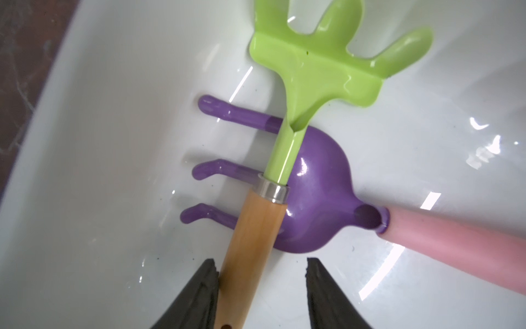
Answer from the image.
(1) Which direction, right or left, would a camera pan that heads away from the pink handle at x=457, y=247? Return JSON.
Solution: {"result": "left"}
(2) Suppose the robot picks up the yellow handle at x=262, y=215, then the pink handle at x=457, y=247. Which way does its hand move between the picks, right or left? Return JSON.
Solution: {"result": "right"}
